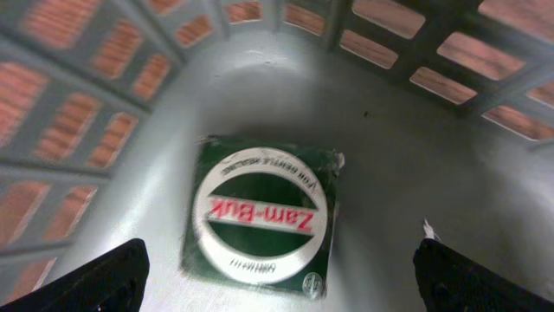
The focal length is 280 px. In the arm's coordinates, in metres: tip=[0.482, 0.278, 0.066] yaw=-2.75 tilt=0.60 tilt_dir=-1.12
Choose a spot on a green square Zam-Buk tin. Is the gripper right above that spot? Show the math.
Green square Zam-Buk tin: pixel (260, 216)
Spot straight below the gripper: (278, 247)
Error right in the picture ≈ -0.007 m
Error up in the picture ≈ 0.012 m
Picture right, in the arm's axes = (cos(yaw), sin(yaw)) = (cos(-2.75), sin(-2.75)) = (-0.924, -0.382)
Picture up, in the arm's axes = (-sin(yaw), cos(yaw)) = (0.382, -0.924)
Move = error right × picture right + error up × picture up = -0.007 × (-0.924, -0.382) + 0.012 × (0.382, -0.924) = (0.011, -0.008) m
Goal = tip + move = (0.482, 0.278) + (0.011, -0.008) = (0.493, 0.270) m
Length of the move = √(0.011² + (-0.008)²) = 0.014 m
Lined up (within 0.02 m)? 0.014 < 0.02, so yes
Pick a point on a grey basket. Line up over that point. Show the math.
Grey basket: pixel (160, 184)
Spot straight below the gripper: (278, 247)
Error right in the picture ≈ -0.059 m
Error up in the picture ≈ 0.025 m
Picture right, in the arm's axes = (cos(yaw), sin(yaw)) = (cos(-2.75), sin(-2.75)) = (-0.924, -0.382)
Picture up, in the arm's axes = (-sin(yaw), cos(yaw)) = (0.382, -0.924)
Move = error right × picture right + error up × picture up = -0.059 × (-0.924, -0.382) + 0.025 × (0.382, -0.924) = (0.064, -0.001) m
Goal = tip + move = (0.482, 0.278) + (0.064, -0.001) = (0.546, 0.277) m
Length of the move = √(0.064² + (-0.001)²) = 0.064 m
Lined up before moving (within 0.02 m)? 0.064 ≥ 0.02, so no
